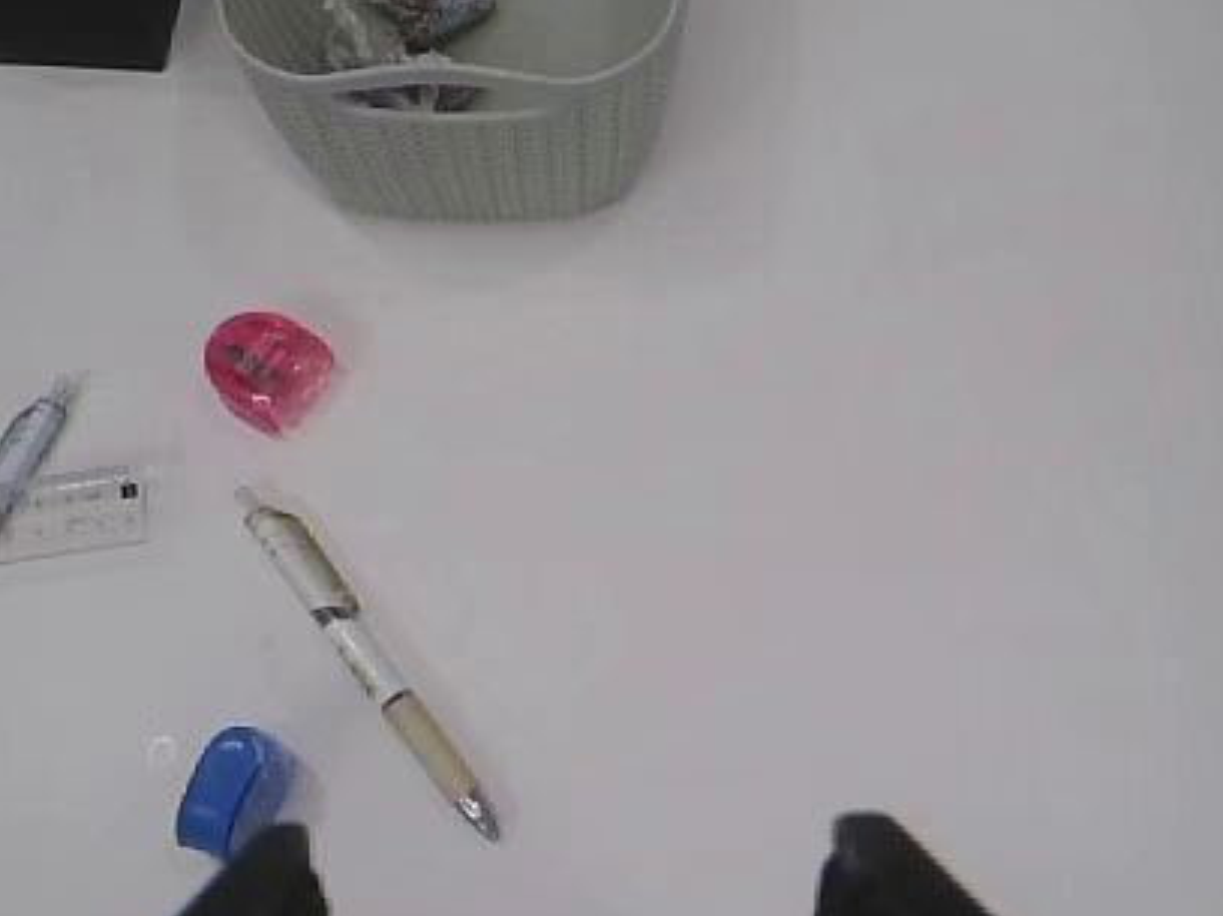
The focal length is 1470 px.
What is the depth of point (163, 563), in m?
0.50
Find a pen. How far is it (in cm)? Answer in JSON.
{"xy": [25, 442], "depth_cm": 50.8}
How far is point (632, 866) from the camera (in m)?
0.45
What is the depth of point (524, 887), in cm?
45.2
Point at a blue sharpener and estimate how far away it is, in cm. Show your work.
Position in the image: (241, 782)
Edges: (211, 854), (261, 731)
Size in pixels = √((261 − 211)² + (854 − 731)²) = 133 px
Actual size ≈ 3.8 cm
Depth = focal length × actual size ÷ size in pixels = 1470 × 3.8 ÷ 133 = 42.0 cm
